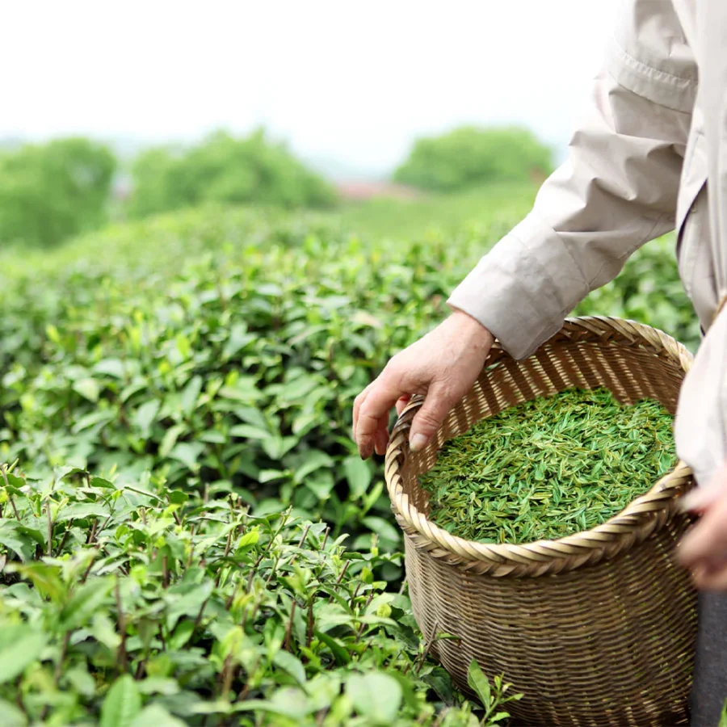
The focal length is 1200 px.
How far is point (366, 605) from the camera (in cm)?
117.7
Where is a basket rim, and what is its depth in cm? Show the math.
Pixel: (573, 544)
Endpoints: (433, 556), (692, 357)
Size in the image = sqrt((692 - 433)**2 + (556 - 357)**2) = 327 px
Real size ~ 30.7 cm
Depth = focal length * real size / size in the image = 1200 * 30.7 / 327 = 112.7 cm
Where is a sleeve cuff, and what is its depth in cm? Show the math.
Pixel: (514, 294)
Endpoints: (497, 244), (532, 352)
Size in the image = sqrt((532 - 497)**2 + (352 - 244)**2) = 114 px
Real size ~ 12.1 cm
Depth = focal length * real size / size in the image = 1200 * 12.1 / 114 = 127.4 cm
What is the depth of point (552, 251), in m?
1.261
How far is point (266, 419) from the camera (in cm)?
167.2
